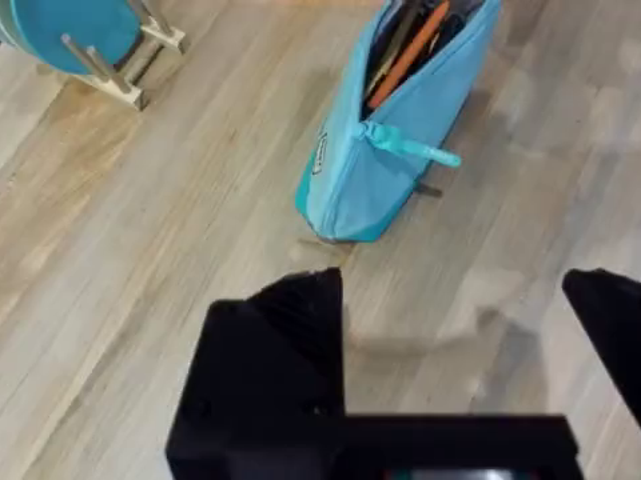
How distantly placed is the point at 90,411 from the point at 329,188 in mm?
260

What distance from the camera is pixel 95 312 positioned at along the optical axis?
414 millimetres

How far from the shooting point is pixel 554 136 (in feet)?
1.342

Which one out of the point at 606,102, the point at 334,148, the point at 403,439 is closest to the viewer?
the point at 403,439

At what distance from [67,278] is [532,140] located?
1.357ft

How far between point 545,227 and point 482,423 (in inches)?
13.35

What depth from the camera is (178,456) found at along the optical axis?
0.100m

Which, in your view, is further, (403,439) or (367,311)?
(367,311)

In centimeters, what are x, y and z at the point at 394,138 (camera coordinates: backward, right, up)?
(-32.5, 5.0, 6.9)

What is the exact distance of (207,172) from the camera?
1.429 feet

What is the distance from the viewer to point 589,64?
422 millimetres

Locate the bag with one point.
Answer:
[375, 167]

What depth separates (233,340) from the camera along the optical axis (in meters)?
0.129

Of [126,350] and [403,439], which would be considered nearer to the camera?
[403,439]

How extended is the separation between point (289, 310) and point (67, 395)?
33.5cm

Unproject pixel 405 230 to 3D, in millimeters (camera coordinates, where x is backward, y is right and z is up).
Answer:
(-402, 71, 8)

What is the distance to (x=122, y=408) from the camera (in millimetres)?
391

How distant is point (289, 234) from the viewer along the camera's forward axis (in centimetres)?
41.3

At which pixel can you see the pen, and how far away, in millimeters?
[409, 54], 389 millimeters
